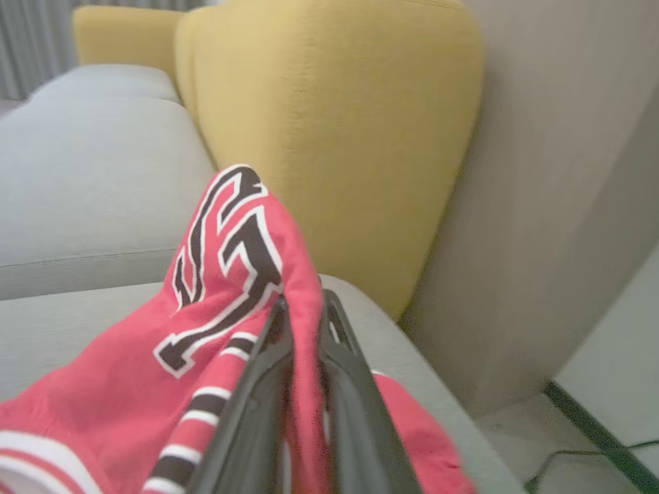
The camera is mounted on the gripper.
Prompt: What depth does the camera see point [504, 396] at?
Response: 750 millimetres

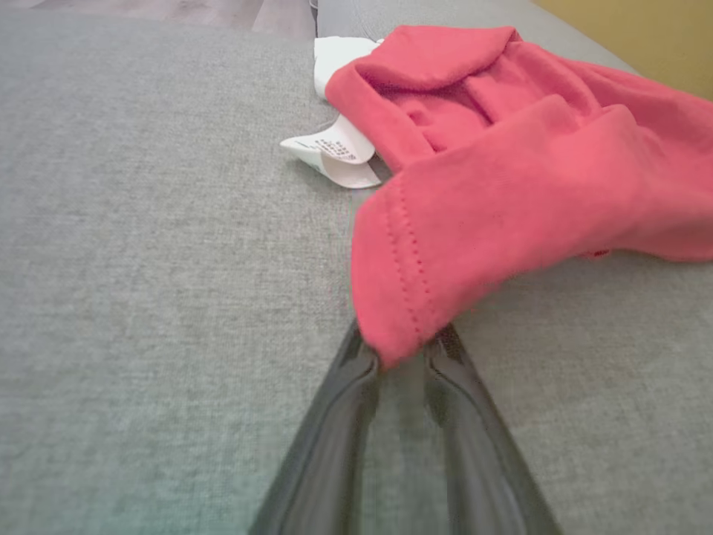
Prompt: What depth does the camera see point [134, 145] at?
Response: 146 millimetres

